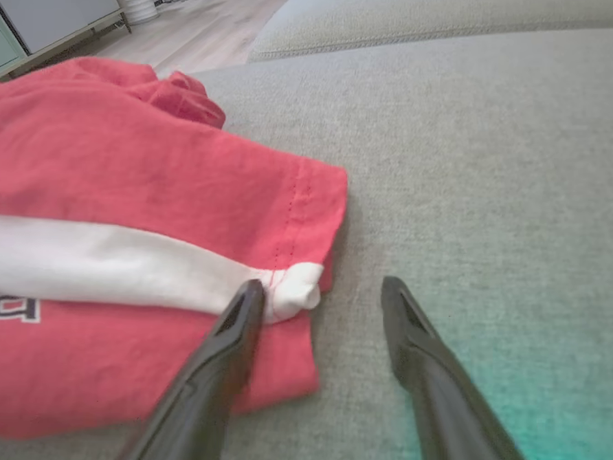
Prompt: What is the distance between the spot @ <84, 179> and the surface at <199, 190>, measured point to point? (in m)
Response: 0.035 m

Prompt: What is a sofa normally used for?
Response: A sofa is normally used for sitting or lounging on.

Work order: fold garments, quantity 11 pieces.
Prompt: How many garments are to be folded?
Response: The work order calls for 11 pieces to be folded.

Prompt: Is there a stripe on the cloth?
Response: Yes, a white one.

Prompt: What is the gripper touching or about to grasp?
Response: The edge of the red fabric.

